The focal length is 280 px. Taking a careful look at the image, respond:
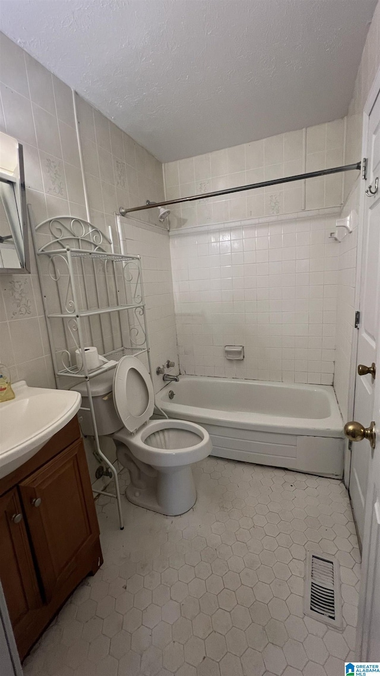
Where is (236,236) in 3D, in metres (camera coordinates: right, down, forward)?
(0.40, -0.88, 2.41)

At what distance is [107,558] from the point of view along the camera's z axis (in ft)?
4.45

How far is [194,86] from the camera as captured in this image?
5.11 feet

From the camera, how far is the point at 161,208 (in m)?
2.23

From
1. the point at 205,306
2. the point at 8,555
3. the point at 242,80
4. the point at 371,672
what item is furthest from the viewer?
the point at 205,306

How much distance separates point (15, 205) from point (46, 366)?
0.76m

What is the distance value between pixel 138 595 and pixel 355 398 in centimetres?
137

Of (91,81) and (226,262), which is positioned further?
(226,262)

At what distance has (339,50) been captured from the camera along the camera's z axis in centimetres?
138

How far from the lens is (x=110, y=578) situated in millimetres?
1262

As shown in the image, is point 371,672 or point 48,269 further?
point 48,269

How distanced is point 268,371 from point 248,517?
4.13 ft

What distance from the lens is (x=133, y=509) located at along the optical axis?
5.37 feet

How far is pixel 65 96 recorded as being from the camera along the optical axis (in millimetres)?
1503

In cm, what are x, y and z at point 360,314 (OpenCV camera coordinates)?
(83, -11, 136)

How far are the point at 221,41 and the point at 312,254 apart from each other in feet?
4.69

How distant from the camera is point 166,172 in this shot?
8.23 ft

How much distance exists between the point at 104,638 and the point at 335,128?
3.10 meters

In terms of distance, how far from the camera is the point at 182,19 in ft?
3.87

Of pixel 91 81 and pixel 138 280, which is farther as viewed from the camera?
pixel 138 280

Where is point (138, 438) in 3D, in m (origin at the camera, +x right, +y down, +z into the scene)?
(-0.29, 0.57, 1.57)

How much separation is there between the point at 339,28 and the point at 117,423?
220 cm

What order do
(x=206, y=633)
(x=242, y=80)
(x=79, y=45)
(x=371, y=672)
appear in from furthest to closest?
1. (x=242, y=80)
2. (x=79, y=45)
3. (x=206, y=633)
4. (x=371, y=672)
